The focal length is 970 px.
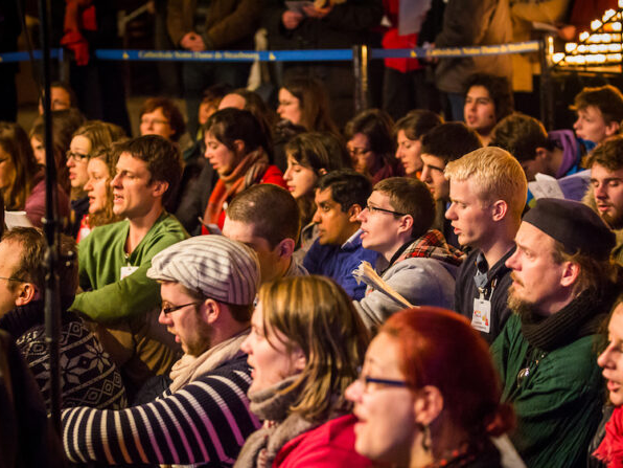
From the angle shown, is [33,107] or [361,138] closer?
[361,138]

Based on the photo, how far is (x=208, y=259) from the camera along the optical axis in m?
3.27

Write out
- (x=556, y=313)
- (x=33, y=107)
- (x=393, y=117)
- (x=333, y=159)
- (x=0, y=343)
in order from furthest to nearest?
(x=33, y=107) → (x=393, y=117) → (x=333, y=159) → (x=556, y=313) → (x=0, y=343)

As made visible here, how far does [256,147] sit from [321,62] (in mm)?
2806

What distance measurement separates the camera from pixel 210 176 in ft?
21.5

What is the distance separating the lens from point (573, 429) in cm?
310

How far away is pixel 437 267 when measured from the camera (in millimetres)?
4167

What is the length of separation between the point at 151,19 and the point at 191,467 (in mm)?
9208

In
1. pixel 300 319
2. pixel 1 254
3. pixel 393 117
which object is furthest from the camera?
pixel 393 117

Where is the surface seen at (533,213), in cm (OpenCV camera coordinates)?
(79, -7, 343)

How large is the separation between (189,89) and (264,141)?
322 centimetres

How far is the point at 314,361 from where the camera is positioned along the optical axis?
2537 mm

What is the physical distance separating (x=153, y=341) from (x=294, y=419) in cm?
191

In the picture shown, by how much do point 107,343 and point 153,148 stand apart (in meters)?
1.18

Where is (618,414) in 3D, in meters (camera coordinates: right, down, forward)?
(0.88, 0.52, 2.77)

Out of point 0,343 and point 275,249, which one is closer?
point 0,343

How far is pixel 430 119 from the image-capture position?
640 centimetres

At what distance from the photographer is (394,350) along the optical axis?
2.08 metres

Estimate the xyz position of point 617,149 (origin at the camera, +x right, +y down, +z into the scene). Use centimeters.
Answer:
(152, -42, 479)

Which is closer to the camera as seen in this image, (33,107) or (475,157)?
(475,157)

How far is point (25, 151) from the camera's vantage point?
22.4ft

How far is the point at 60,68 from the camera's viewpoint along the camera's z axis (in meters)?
8.84

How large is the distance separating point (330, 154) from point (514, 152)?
1172 mm
